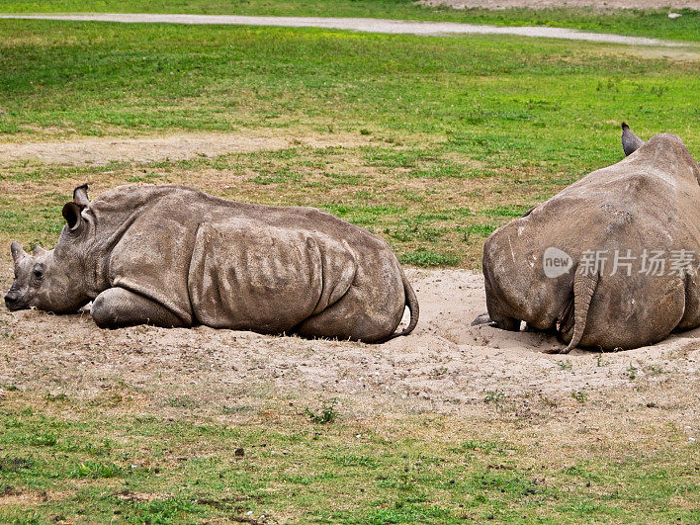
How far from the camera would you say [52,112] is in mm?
44826

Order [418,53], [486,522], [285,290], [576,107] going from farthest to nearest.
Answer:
[418,53] → [576,107] → [285,290] → [486,522]

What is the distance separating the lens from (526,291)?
19973 mm

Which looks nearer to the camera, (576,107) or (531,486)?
(531,486)

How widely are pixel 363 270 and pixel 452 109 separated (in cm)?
2979

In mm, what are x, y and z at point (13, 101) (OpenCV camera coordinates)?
(-7034, -3367, 47241)

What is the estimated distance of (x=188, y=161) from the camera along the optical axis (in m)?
36.6

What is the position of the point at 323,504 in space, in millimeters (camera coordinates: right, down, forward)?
(-143, 1322, 12330)

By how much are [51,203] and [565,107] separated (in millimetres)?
21506

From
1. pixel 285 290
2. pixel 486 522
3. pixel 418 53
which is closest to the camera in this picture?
pixel 486 522

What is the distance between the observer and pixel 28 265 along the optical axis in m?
20.1

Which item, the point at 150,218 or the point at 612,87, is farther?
the point at 612,87

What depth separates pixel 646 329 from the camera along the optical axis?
19.4 meters

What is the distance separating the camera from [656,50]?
231 feet

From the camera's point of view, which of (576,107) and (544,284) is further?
(576,107)

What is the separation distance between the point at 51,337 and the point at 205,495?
5925 mm

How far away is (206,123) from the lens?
144 feet

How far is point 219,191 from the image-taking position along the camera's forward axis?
107ft

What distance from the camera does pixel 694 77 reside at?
59621 mm

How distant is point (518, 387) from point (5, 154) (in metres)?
21.5

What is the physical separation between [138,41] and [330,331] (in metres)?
45.8

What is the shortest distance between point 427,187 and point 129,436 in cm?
2077

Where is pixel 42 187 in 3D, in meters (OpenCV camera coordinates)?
(-4.46, -1.09, 32.72)
